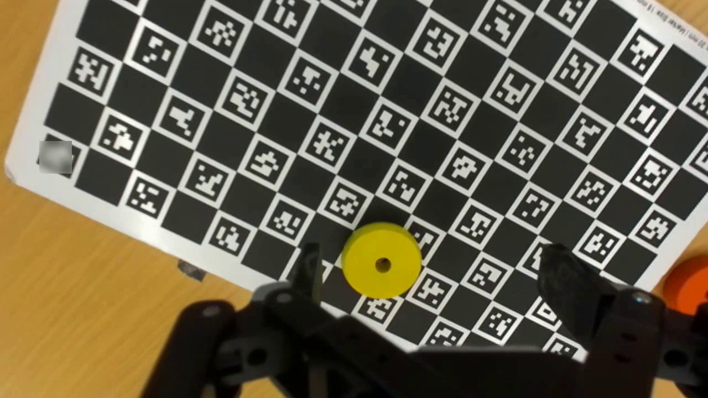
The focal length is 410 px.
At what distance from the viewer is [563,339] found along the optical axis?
211 millimetres

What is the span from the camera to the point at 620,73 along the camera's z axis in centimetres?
17.6

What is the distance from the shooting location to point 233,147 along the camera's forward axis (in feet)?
0.584

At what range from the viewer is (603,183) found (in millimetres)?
189

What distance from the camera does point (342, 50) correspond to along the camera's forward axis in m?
0.169

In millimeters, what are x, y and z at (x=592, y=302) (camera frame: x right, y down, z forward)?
(73, 31, 126)

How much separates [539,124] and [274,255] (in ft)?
0.442

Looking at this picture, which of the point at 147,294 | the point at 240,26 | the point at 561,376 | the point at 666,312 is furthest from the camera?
the point at 147,294

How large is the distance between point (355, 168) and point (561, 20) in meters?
0.106

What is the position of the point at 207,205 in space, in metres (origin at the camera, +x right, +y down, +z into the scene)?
(-0.067, 0.002, 0.184)

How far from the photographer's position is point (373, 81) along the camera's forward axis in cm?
17.3

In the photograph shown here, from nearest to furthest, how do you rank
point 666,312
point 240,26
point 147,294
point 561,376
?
1. point 561,376
2. point 666,312
3. point 240,26
4. point 147,294

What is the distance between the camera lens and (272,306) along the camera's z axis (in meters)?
0.111

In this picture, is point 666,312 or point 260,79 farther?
point 260,79

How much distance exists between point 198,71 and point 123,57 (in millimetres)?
30

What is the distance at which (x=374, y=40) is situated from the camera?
168mm

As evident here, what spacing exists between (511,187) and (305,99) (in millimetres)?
102

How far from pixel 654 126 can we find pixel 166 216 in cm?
22.5

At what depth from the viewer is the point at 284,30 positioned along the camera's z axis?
0.545 feet

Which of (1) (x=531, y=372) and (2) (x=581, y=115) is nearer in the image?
(1) (x=531, y=372)

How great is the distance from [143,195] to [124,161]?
1.7 centimetres

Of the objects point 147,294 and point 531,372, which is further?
point 147,294

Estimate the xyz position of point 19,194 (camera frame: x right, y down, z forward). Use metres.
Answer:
(-0.167, -0.004, 0.202)
